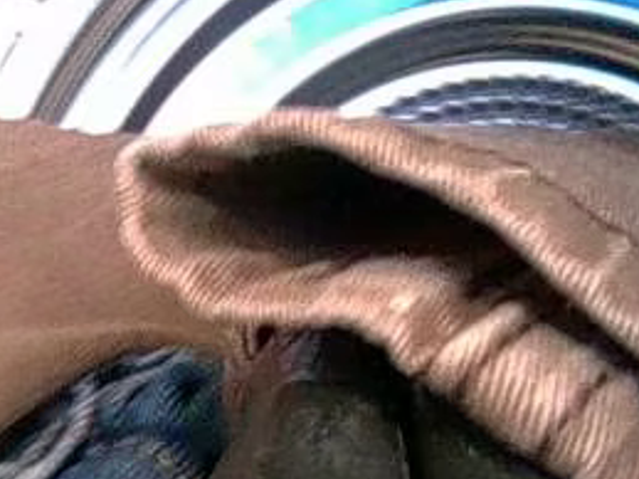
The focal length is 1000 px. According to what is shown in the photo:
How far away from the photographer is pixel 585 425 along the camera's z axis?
0.064m

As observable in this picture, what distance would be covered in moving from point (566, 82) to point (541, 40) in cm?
2.5

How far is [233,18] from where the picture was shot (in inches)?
20.34

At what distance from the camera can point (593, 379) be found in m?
0.067

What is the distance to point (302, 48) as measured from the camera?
0.528 meters

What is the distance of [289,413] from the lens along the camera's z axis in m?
0.064

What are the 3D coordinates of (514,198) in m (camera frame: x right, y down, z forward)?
(0.013, -0.003, 0.071)

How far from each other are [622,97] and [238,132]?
49.2cm

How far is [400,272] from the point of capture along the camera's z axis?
71 mm

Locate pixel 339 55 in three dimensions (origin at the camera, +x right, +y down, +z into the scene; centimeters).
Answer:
(0.9, -9.4, 53.1)

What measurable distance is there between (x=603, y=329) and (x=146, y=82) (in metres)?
0.461

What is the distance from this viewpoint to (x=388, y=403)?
6.6 cm

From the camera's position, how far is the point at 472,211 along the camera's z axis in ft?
0.232

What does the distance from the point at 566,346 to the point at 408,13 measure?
47.8cm

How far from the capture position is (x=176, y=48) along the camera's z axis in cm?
51.1

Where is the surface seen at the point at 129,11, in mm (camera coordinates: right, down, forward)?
(-94, -112, 498)
